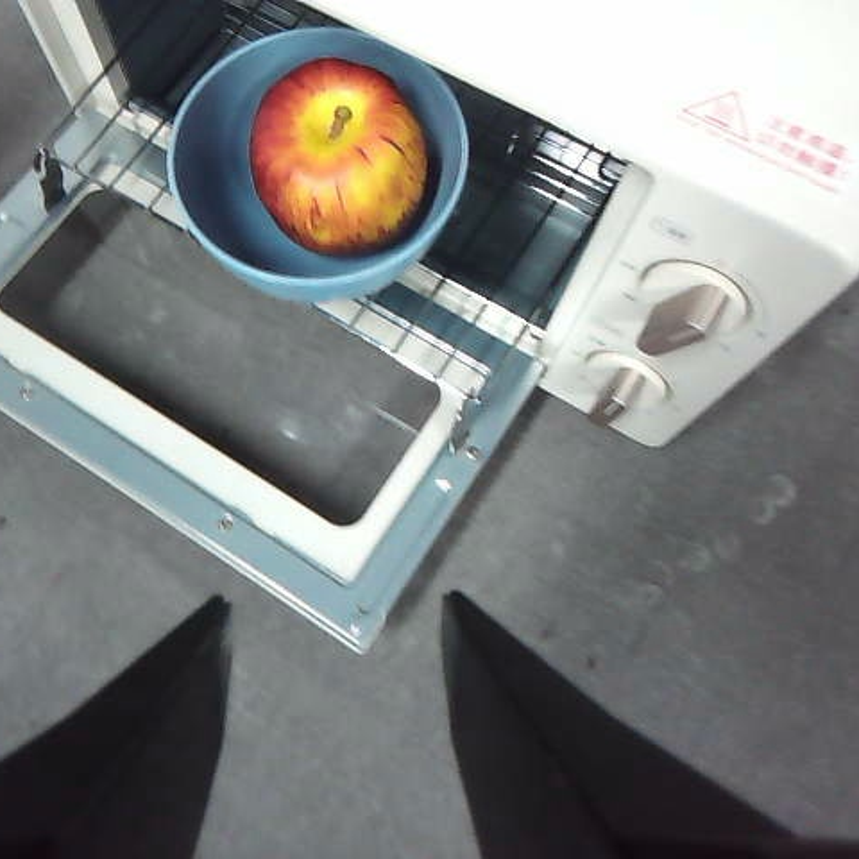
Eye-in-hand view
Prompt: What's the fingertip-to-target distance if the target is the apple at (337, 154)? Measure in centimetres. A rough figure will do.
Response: 22 cm

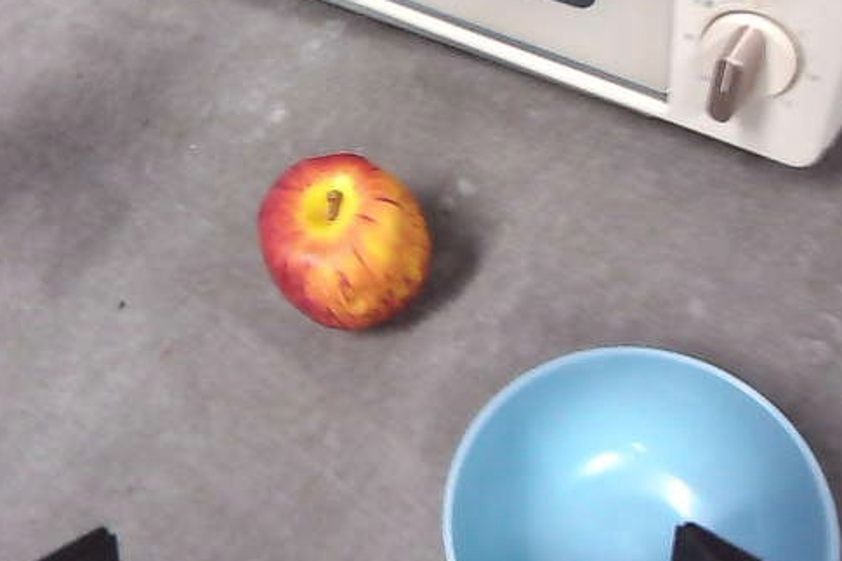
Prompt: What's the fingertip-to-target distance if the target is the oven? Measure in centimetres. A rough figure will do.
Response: 27 cm

